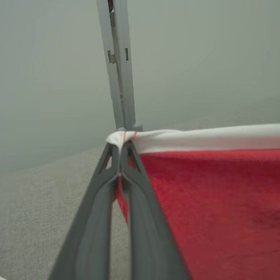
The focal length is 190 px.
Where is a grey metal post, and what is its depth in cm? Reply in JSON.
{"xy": [120, 60], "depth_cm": 56.9}
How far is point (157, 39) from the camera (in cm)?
57.2
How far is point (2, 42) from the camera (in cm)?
45.3
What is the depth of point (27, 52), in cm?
48.1
